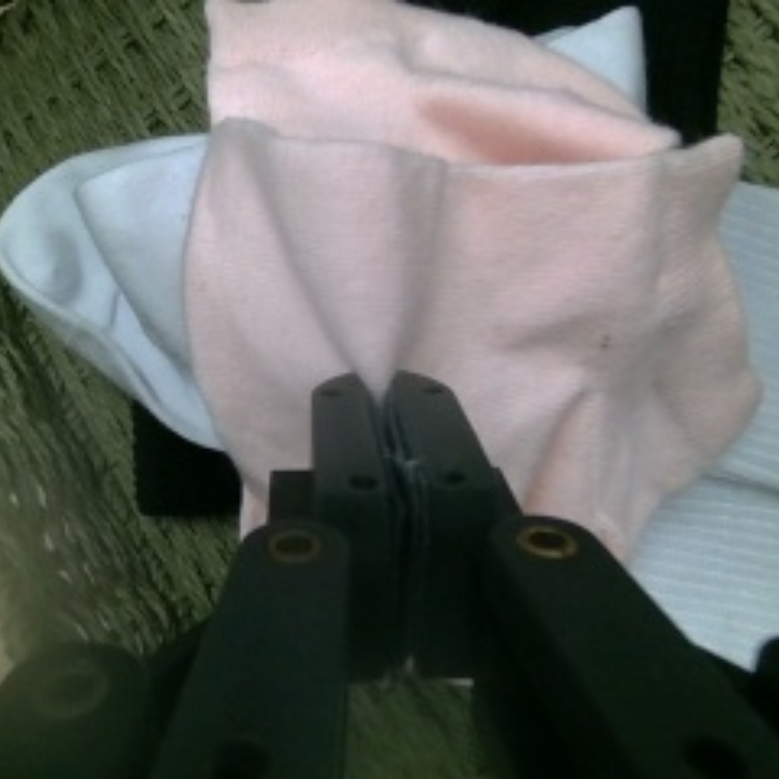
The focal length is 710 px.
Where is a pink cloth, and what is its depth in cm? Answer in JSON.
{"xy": [456, 215], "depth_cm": 10.8}
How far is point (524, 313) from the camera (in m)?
0.11
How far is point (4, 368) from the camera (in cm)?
18.1
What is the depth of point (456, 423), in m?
0.09
